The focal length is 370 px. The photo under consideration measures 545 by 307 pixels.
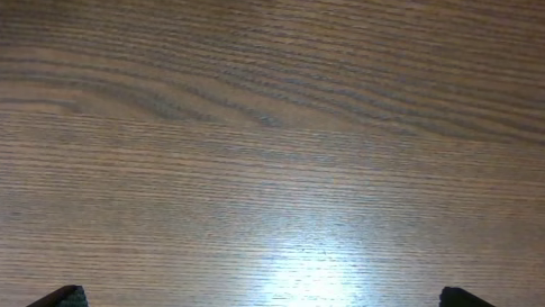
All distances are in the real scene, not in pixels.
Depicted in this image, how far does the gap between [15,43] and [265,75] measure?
11.5 centimetres

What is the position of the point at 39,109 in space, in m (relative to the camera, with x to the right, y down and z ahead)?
(-0.110, -0.021, 0.169)

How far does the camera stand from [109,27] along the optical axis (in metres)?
0.166

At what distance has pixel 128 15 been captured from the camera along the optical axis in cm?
16.6

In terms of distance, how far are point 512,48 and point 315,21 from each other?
0.360 ft

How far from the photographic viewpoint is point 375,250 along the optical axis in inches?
8.48

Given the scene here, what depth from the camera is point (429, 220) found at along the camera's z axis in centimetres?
21.7

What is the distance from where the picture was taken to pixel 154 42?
0.171m

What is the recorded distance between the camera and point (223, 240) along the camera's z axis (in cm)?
19.9

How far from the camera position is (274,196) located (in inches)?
7.79

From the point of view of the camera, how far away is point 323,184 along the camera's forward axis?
0.201m

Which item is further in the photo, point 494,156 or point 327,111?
point 494,156

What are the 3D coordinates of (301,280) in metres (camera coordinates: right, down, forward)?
(0.017, 0.075, 0.212)

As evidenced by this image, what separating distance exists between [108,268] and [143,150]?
0.069 meters

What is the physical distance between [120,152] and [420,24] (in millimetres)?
164

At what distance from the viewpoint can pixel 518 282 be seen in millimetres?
237

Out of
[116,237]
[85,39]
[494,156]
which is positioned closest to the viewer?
[85,39]

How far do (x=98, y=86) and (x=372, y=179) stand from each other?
150mm

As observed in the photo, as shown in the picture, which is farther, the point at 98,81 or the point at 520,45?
the point at 520,45

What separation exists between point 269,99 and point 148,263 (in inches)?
4.33

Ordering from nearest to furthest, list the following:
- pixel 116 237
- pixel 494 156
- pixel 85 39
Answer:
pixel 85 39
pixel 116 237
pixel 494 156

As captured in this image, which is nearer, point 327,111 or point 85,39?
point 85,39

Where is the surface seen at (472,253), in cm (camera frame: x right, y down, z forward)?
(12.4, 6.2, 22.7)
